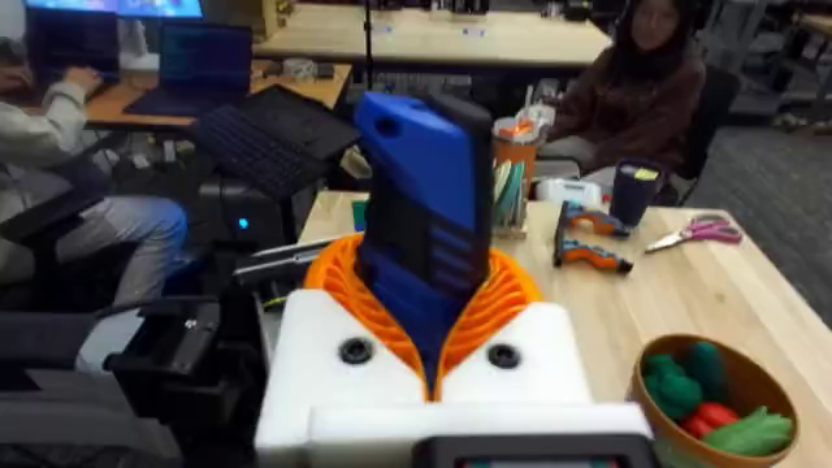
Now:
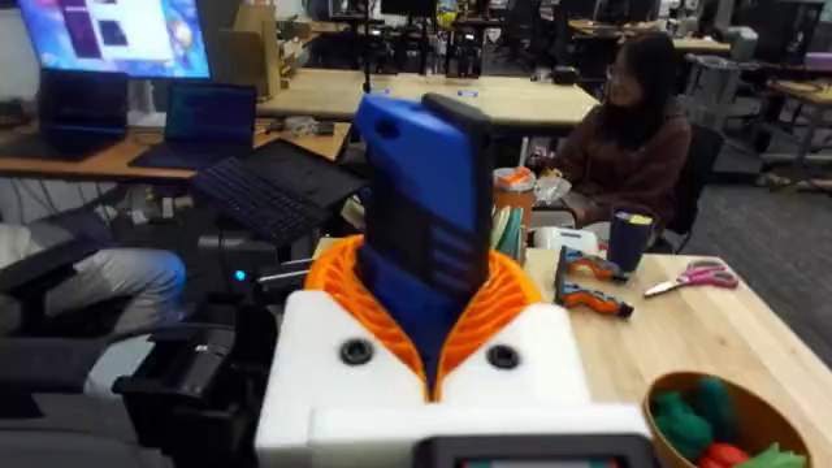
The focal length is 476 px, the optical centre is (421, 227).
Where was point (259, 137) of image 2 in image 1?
[256, 81]
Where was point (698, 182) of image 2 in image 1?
[711, 128]
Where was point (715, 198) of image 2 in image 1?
[727, 140]
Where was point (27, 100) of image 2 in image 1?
[16, 41]
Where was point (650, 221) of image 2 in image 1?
[656, 175]
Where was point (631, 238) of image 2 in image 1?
[635, 193]
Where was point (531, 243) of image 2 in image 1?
[532, 196]
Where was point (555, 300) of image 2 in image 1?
[554, 257]
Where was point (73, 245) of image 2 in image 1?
[73, 195]
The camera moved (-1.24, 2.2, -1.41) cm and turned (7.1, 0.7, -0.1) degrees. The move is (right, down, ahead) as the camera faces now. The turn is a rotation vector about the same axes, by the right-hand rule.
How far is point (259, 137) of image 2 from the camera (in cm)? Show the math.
Match in image 1: (256, 81)
Lens distortion: small
With the camera's turn undone = (256, 81) rotated by (-7.1, -0.7, 0.1) degrees = (255, 143)
Shift in y = 143 − 137 = 6 px, too small to triangulate
Estimated depth ≈ 189.1 cm
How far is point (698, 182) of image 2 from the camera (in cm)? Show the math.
Match in image 1: (711, 128)
Lens distortion: small
With the camera's turn undone = (711, 128) rotated by (-7.1, -0.7, 0.1) degrees = (698, 189)
Shift in y = 189 − 182 = 7 px, too small to triangulate
Estimated depth ≈ 177.2 cm
